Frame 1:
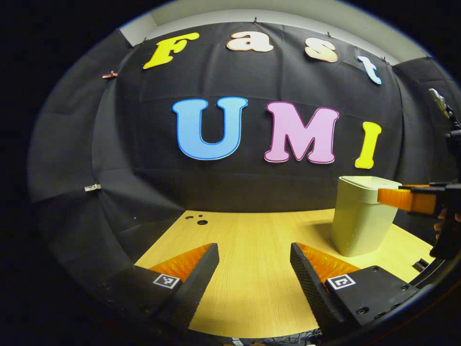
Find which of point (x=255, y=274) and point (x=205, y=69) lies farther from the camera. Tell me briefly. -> Looks like point (x=205, y=69).
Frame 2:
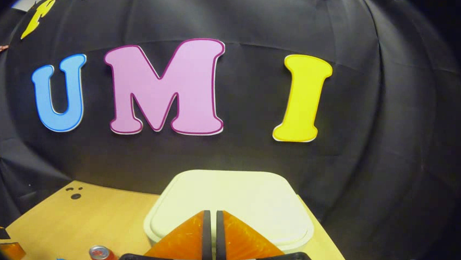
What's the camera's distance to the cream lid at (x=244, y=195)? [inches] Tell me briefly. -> The camera is 9.4 inches from the cream lid at (x=244, y=195).
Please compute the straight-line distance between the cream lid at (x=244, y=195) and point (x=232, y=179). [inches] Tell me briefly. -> I get 2.3 inches.
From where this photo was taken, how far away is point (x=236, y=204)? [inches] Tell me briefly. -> Its depth is about 8.4 inches.
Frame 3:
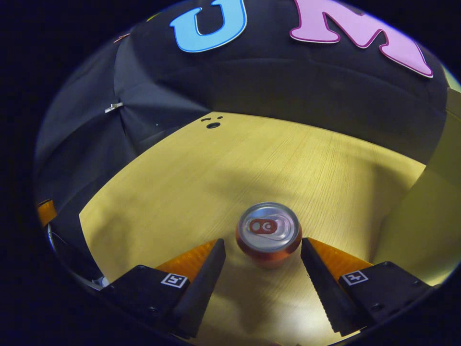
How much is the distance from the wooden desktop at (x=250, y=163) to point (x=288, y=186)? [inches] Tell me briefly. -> ~4.5 inches
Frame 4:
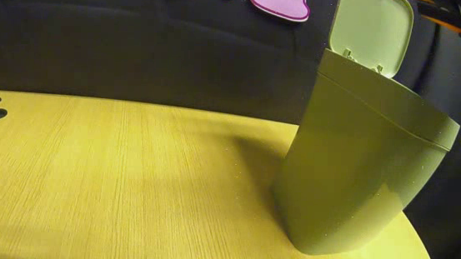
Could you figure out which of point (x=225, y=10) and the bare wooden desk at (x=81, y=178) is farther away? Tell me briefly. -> My answer is point (x=225, y=10).
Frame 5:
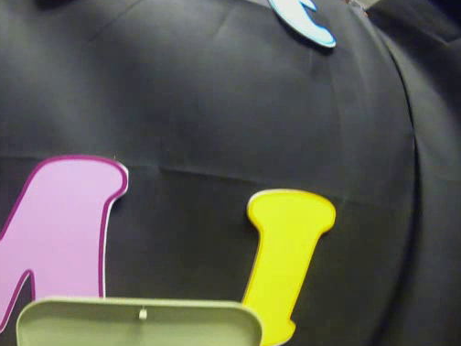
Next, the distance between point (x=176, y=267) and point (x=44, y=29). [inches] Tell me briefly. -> Estimated: 17.4 inches.
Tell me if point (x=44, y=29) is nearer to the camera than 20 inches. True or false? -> true
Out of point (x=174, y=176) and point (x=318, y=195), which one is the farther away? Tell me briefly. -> Point (x=318, y=195) is further.
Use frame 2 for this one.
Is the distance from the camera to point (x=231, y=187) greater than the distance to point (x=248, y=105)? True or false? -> false
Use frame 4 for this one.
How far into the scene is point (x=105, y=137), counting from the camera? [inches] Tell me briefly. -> Its depth is about 18.4 inches.
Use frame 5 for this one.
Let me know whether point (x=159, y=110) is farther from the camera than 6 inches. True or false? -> true
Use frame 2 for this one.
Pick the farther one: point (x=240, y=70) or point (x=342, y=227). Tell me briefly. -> Point (x=342, y=227) is further.
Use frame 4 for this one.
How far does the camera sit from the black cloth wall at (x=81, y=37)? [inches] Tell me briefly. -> Approximately 18.4 inches.
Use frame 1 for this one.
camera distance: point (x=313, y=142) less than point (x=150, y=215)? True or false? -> true
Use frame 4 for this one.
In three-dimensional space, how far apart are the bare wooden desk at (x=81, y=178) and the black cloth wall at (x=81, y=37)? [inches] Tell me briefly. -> They're about 13.5 inches apart.
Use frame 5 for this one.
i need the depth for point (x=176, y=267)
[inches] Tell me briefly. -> I'd estimate 14.4 inches.
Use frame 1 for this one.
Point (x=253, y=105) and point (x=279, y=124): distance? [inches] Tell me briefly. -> About 6.0 inches, straight-line.
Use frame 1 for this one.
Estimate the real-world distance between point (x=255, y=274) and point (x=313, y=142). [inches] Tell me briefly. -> Straight line: 25.8 inches.
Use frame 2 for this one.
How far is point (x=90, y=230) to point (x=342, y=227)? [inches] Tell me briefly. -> The distance is about 39.9 inches.
